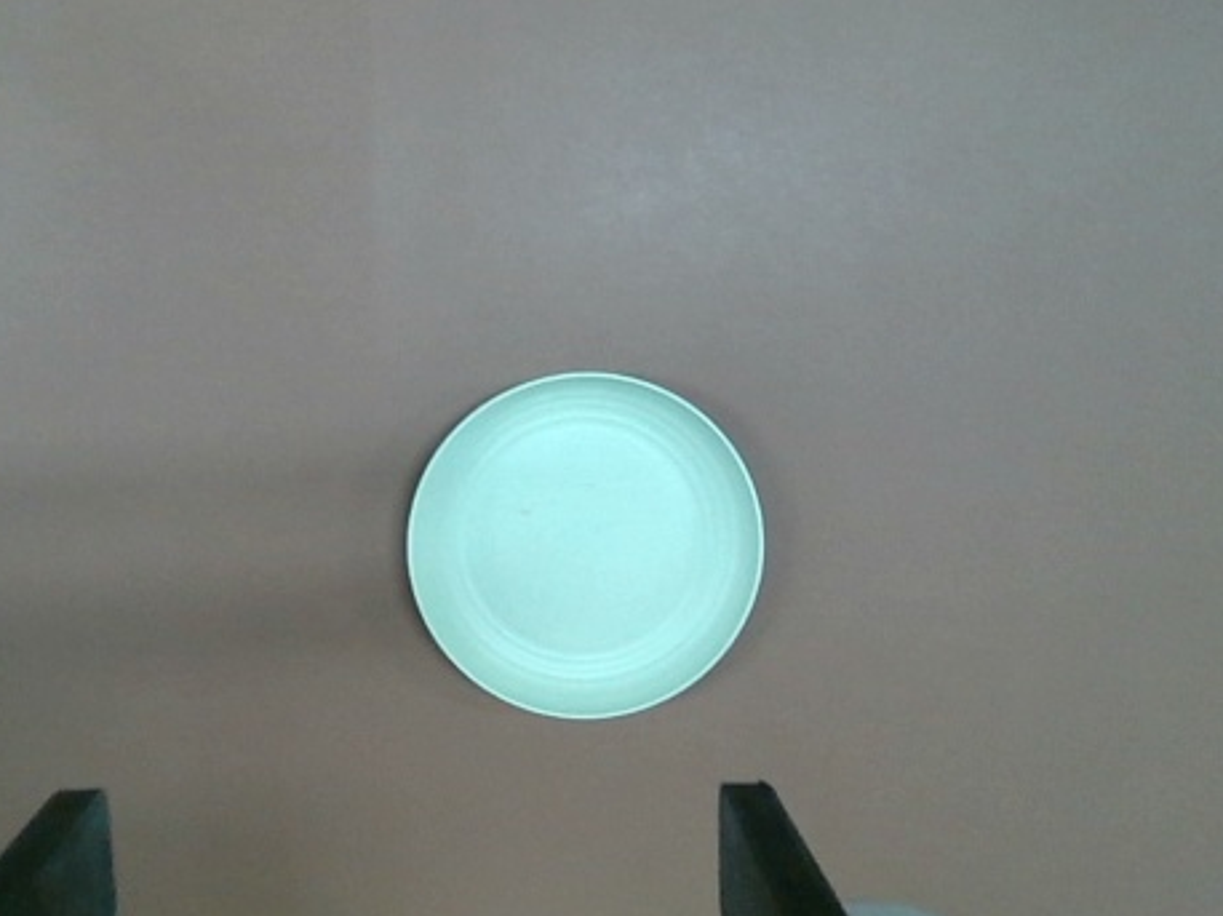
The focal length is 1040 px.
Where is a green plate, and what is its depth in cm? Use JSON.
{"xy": [588, 516], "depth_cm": 67.2}
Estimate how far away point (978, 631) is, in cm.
67.6
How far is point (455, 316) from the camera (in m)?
0.664
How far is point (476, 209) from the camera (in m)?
0.655
